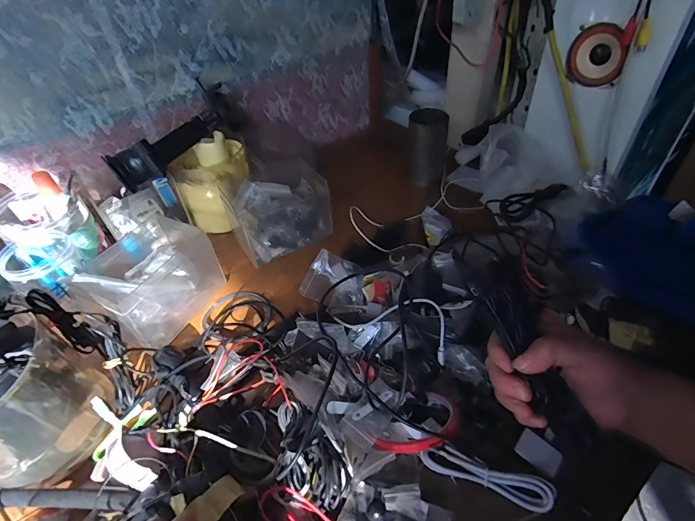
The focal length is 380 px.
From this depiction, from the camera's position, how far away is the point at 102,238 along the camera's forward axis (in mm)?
549

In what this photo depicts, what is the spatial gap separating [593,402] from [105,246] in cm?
61.0

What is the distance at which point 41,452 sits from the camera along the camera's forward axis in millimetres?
342

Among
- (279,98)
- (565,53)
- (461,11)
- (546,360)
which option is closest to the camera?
(546,360)

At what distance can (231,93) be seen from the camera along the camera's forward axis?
0.64 meters

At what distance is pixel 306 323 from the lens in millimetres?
388

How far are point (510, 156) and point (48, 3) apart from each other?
644mm

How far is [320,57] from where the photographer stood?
0.70m

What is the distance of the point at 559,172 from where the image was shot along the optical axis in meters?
0.56

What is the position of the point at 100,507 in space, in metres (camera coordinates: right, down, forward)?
(-0.207, 0.207, 0.317)

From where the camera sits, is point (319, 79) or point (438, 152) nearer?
point (438, 152)

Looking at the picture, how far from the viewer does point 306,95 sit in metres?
0.72

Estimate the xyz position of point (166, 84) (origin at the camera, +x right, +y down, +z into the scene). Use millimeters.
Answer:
(-273, -266, 570)

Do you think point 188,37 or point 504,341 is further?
point 188,37

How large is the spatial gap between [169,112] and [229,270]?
0.886 feet

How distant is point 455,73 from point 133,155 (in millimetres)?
550

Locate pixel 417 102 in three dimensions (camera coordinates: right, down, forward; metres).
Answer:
(0.155, -0.352, 0.846)

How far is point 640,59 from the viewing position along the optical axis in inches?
18.09

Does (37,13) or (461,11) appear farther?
(461,11)

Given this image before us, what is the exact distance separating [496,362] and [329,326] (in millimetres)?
162

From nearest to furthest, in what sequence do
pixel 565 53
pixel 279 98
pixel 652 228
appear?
1. pixel 652 228
2. pixel 565 53
3. pixel 279 98

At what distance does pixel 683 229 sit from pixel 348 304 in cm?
40.3

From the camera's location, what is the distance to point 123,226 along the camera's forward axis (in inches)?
21.41
